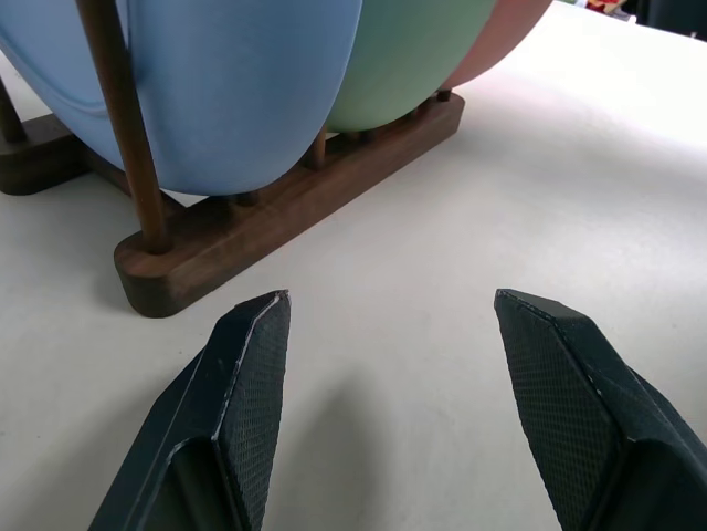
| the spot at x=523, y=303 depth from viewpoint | 9.0 centimetres. |
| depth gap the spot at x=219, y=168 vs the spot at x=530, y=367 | 3.7 centimetres. |
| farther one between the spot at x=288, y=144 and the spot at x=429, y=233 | The spot at x=429, y=233. |
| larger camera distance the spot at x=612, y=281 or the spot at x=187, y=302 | The spot at x=612, y=281. |
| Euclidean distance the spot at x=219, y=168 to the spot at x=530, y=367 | 9.5 centimetres. |
